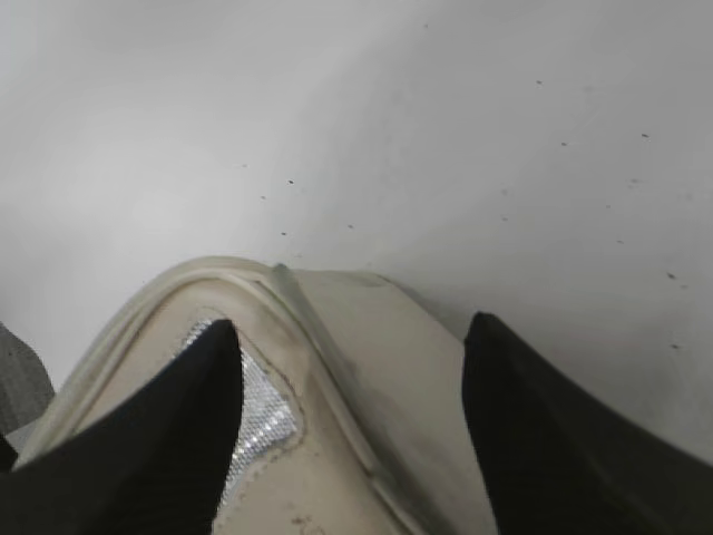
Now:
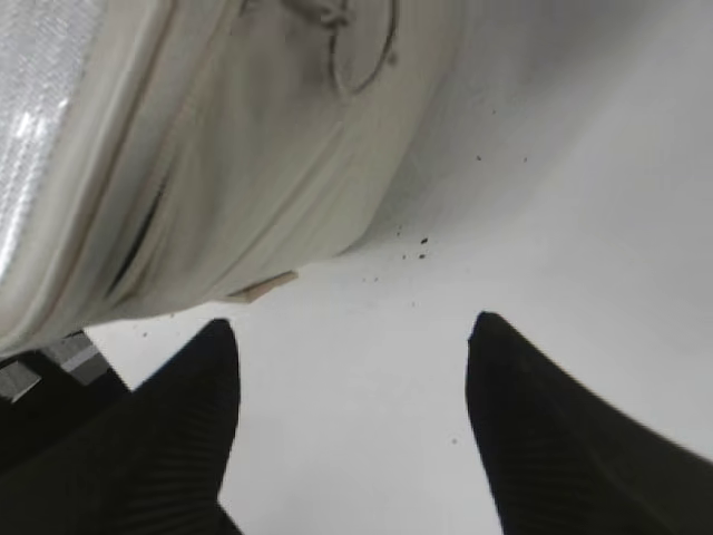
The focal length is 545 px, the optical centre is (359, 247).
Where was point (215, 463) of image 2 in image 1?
on the gripper
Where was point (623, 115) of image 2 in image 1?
out of view
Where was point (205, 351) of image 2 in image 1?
on the gripper
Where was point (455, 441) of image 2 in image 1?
out of view
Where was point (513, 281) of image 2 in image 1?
out of view
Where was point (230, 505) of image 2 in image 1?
out of view
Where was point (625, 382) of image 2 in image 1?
out of view
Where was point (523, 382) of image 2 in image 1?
on the gripper
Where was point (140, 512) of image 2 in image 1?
on the gripper
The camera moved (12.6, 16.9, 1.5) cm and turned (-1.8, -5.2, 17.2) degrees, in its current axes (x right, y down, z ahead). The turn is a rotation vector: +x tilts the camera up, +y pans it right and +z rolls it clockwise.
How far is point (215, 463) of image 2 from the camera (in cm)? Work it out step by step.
Match in image 1: it moves with the camera, so can't triangulate
Depth by eye ≈ 10.5 cm
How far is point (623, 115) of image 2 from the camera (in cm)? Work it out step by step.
Match in image 1: out of view, so can't triangulate
Depth by eye ≈ 17.7 cm
